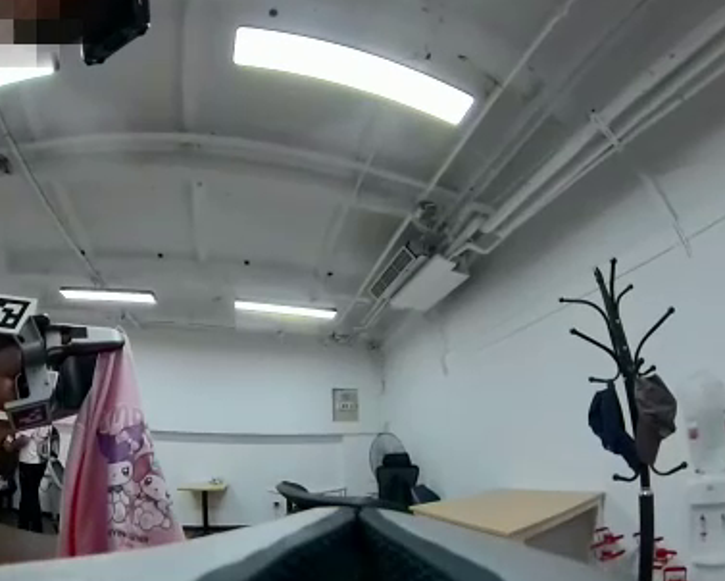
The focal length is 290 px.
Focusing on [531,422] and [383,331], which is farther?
[383,331]

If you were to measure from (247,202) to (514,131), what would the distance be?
2551 mm

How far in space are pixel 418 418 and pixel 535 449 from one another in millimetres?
1983

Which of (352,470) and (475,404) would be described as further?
(352,470)

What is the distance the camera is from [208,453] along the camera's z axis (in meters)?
3.590

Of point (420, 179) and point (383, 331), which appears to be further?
point (383, 331)

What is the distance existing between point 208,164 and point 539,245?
3038mm

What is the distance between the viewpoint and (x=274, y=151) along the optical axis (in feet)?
8.030

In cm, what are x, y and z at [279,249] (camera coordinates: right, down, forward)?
(-102.3, -53.8, 363.1)

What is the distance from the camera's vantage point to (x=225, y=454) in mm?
3665

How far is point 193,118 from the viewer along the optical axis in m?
2.175

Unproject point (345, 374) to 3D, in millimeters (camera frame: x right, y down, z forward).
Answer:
(-312, 1480, 5013)

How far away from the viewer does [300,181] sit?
2.687 m

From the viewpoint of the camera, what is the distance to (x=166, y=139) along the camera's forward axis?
2.168 metres

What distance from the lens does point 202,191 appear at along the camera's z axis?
108.38 inches

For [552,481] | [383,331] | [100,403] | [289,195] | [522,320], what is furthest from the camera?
[383,331]

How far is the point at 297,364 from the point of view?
15.699ft

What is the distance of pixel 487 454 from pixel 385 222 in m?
2.744

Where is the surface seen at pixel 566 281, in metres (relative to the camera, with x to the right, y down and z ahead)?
(1.681, -0.147, 2.173)

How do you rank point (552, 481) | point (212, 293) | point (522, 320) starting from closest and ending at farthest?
point (552, 481) → point (522, 320) → point (212, 293)

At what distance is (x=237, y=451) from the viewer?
376.2 centimetres

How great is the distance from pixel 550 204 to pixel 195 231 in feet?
12.186

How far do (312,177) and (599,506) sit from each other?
11.632 ft
